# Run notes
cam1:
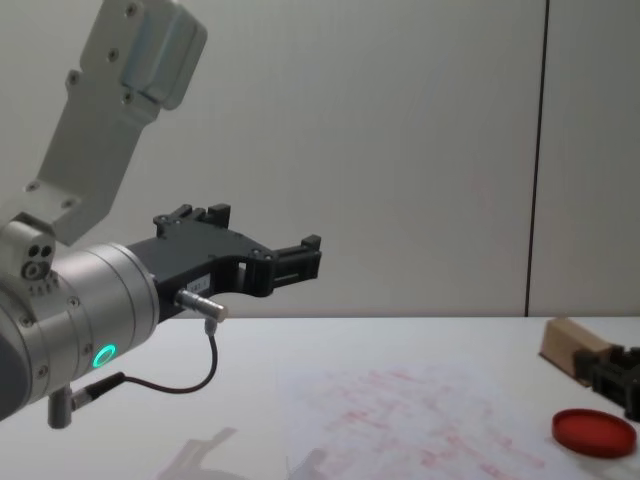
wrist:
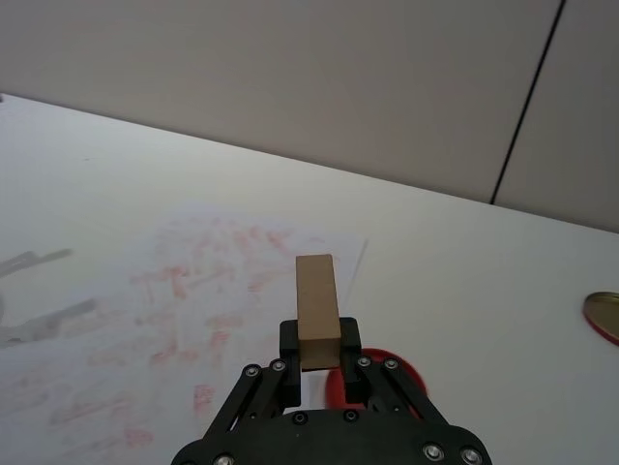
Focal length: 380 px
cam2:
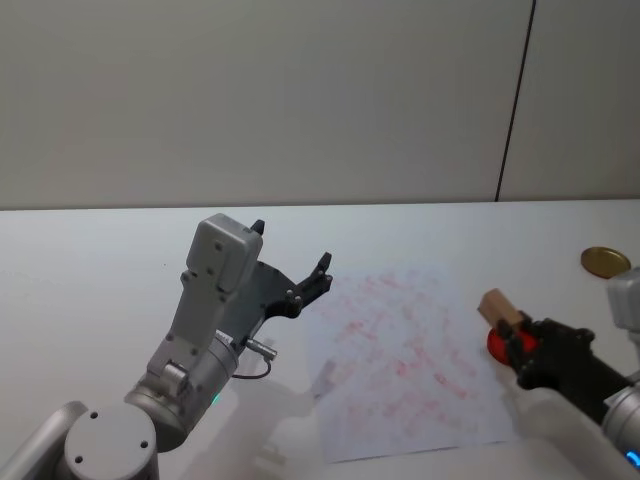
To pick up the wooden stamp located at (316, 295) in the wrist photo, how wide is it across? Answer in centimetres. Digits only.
1.8

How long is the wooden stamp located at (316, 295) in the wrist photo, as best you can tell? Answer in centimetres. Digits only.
5.1

